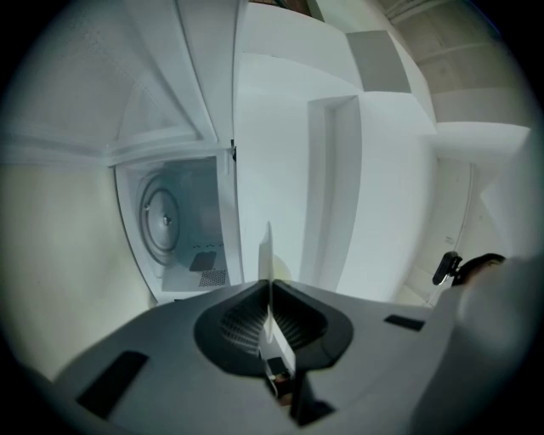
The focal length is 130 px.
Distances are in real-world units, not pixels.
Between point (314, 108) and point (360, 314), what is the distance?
2.312 feet

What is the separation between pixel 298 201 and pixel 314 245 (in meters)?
0.268

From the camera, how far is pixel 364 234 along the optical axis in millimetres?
529

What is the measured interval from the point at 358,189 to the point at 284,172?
12.22 inches

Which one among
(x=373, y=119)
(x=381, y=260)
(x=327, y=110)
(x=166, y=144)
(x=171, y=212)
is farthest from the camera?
(x=381, y=260)

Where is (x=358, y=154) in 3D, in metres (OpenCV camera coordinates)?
(0.343, -0.251, 0.428)

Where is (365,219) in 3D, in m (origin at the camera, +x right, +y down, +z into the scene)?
(0.417, 0.013, 0.505)

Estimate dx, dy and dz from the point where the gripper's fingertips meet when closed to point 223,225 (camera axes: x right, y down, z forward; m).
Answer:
(-0.095, -0.038, 0.108)

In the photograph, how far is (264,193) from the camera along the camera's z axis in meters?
0.514

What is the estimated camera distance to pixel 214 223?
44.8cm

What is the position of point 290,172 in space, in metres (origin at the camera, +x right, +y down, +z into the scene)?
(0.075, -0.189, 0.520)

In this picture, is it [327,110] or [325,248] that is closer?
[327,110]

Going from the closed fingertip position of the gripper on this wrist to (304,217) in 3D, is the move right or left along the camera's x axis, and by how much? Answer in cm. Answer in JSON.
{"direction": "right", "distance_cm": 14.5}

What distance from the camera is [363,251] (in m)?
0.568

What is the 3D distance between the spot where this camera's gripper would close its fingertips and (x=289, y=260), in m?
0.562

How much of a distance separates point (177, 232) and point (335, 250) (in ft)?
2.243

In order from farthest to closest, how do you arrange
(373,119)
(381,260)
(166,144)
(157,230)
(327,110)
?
(381,260) → (327,110) → (373,119) → (157,230) → (166,144)

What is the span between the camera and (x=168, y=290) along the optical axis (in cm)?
23.2

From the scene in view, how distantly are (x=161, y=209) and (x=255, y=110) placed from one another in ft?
1.569

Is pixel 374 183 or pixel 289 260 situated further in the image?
pixel 289 260

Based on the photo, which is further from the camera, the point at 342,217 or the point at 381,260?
the point at 381,260

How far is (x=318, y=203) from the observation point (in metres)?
0.597

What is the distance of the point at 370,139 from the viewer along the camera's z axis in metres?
0.405

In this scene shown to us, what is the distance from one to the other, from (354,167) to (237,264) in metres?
0.549

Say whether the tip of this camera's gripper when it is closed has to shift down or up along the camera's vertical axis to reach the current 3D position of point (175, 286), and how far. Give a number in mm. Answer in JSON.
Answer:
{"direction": "down", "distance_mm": 112}

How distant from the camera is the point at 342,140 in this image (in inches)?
19.53

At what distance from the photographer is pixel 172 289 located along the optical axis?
9.24 inches
